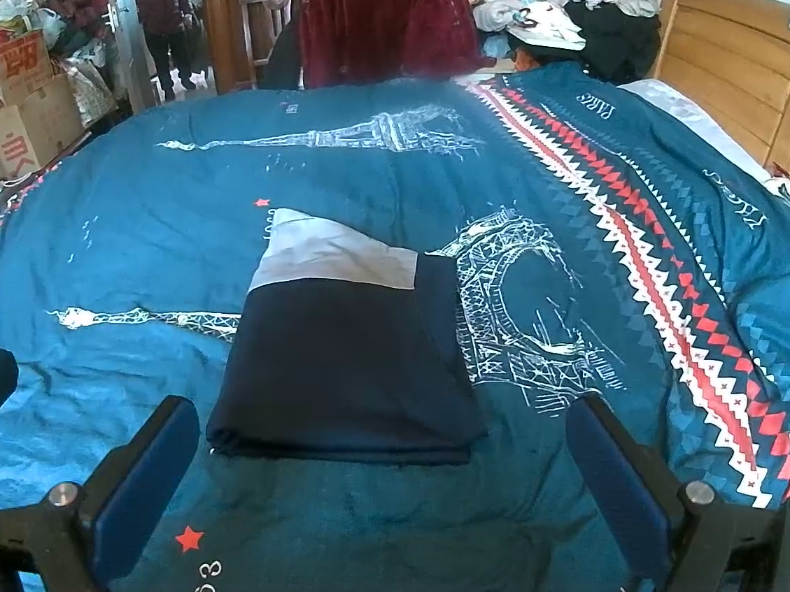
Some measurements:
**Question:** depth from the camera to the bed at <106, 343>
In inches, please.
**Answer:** About 17.3 in.

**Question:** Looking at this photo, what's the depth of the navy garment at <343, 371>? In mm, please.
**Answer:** About 403 mm.

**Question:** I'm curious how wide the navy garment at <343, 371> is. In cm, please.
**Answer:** About 24.7 cm.

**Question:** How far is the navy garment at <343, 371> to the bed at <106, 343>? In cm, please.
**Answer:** About 29.8 cm.

